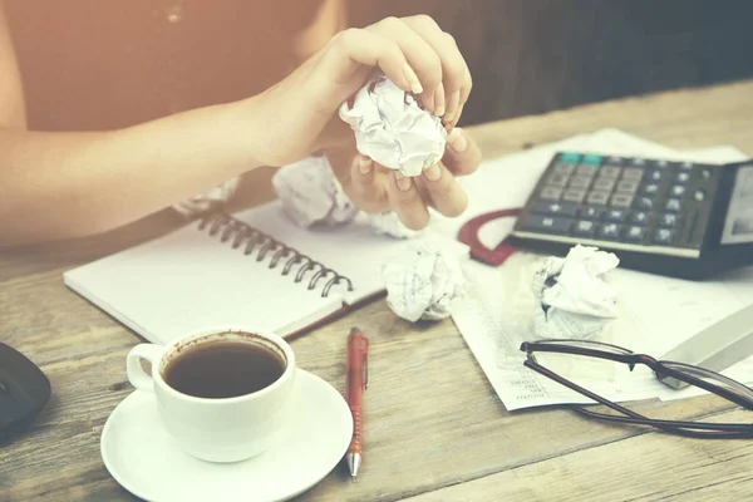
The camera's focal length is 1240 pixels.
1. Is the black calculator key at pixel (555, 208) or the white coffee cup the nearer one? Format: JSON
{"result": "white coffee cup"}
2. Is the surface at (515, 177) or the spiral notebook the nearer one? Format: JSON
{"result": "spiral notebook"}
3. Is the crumpled paper wad at pixel (394, 128) or the surface at (537, 208) the nearer one? Format: JSON
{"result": "crumpled paper wad at pixel (394, 128)"}
4. Checking: how far is the red pen from my camera right now? Measure in millimetres. Format: JSON
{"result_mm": 758}
